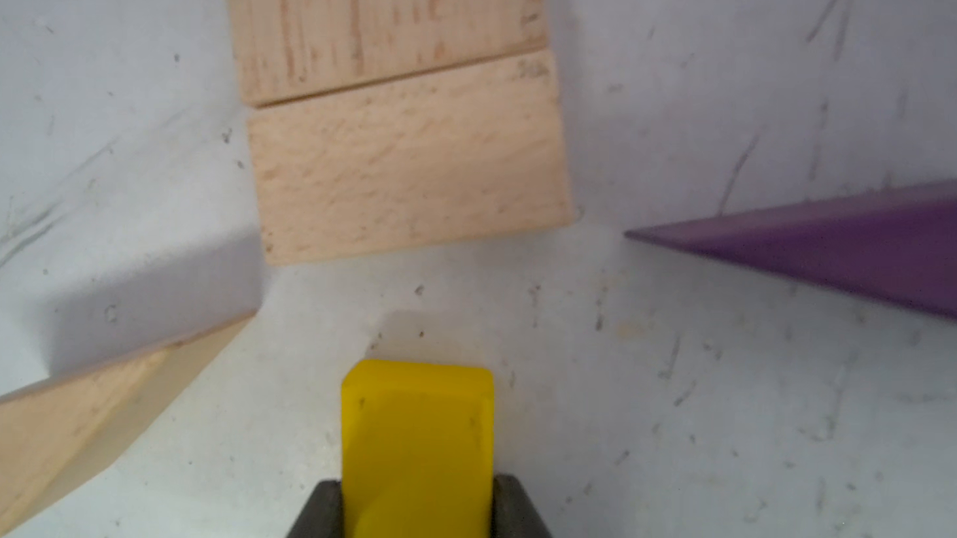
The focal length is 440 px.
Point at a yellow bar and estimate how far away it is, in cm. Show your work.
Position in the image: (418, 412)
Opposite edges: (344, 506), (490, 506)
Size in the image = 490 - 344 = 146 px
Real size ≈ 2.8 cm
Distance from the camera = focal length * real size / size in the image = 440 * 2.8 / 146 = 8.4 cm
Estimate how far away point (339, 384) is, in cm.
10.4
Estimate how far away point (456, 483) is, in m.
0.08
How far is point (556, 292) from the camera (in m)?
0.09
